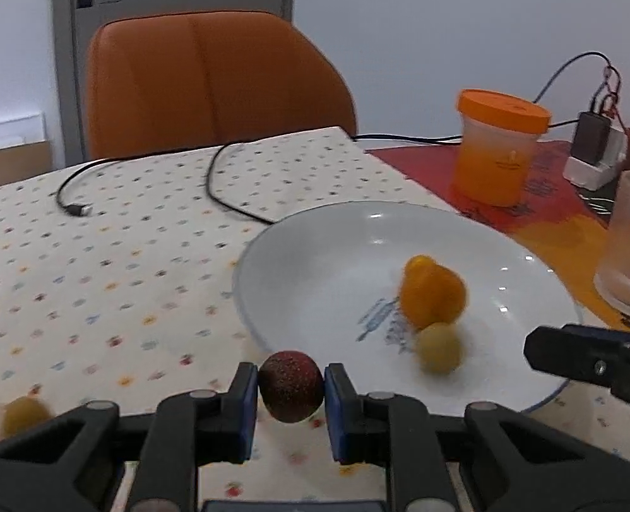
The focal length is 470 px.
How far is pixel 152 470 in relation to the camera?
0.227ft

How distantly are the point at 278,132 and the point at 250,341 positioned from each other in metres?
0.552

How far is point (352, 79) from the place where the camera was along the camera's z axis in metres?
1.426

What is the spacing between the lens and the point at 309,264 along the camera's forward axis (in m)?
0.311

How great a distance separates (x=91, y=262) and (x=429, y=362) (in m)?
0.245

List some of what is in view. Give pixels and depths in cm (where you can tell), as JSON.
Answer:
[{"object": "dark red round fruit", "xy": [291, 386], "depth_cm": 13.6}, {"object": "orange-lidded jar", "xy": [498, 151], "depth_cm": 44.2}, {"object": "small yellow-green fruit", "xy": [439, 348], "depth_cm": 23.8}, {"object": "orange chair", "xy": [211, 82], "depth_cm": 68.2}, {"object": "black cable", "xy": [219, 201]}, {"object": "white plate", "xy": [318, 246], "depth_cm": 32.1}]

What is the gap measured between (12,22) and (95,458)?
1672 mm

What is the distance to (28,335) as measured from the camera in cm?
25.2

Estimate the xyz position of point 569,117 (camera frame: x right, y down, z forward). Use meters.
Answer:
(0.504, -0.273, 0.804)

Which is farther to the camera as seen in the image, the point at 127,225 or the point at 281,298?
the point at 127,225

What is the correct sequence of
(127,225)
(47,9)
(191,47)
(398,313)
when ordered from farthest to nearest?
(47,9)
(191,47)
(127,225)
(398,313)

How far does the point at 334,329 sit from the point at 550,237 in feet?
0.899

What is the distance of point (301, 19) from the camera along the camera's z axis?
5.249 ft

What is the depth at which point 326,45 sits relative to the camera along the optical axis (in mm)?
1508

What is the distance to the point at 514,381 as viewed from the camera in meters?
0.234

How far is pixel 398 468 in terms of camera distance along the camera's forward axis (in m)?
0.073

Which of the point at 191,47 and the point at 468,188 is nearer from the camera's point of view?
the point at 468,188

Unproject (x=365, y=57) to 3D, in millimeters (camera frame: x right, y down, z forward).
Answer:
(159, -605, 1344)
